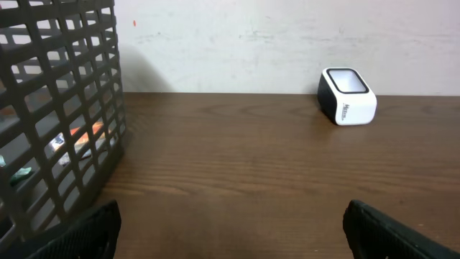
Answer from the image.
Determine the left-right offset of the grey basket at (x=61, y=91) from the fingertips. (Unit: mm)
Estimate: 153 millimetres left.
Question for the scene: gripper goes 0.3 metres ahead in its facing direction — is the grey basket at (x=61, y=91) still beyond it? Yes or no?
no
